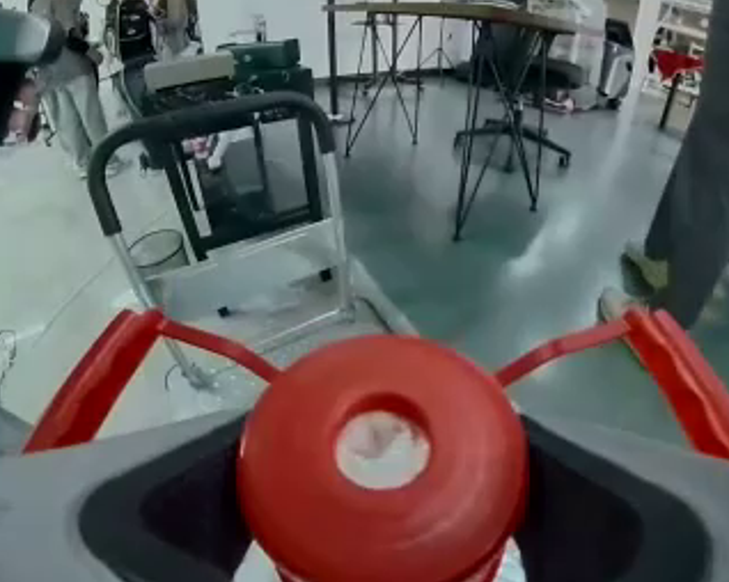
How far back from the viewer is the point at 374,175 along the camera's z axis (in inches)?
61.73

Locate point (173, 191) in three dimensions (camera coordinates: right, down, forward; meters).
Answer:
(-0.587, -0.290, 0.960)

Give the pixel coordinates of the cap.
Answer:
(386, 468)

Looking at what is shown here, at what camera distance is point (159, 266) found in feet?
3.937

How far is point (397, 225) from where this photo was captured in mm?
1254

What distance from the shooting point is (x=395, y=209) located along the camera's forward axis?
133.6cm

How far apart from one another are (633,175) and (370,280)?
172.3cm

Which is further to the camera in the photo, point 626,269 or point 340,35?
point 340,35

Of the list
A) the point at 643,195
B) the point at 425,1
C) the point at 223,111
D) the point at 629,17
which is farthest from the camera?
the point at 629,17

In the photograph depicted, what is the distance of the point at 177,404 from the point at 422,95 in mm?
2936

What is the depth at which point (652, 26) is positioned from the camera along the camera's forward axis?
3.062 meters

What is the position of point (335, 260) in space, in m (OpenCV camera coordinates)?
(-0.077, -0.081, 0.920)

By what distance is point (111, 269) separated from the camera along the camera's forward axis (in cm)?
154.5

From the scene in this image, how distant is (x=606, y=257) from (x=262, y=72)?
4.264 feet

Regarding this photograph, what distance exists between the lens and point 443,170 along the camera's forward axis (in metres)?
1.585

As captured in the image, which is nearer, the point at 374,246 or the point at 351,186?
the point at 374,246

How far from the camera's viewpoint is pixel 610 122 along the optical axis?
2342mm

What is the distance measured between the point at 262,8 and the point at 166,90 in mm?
2202
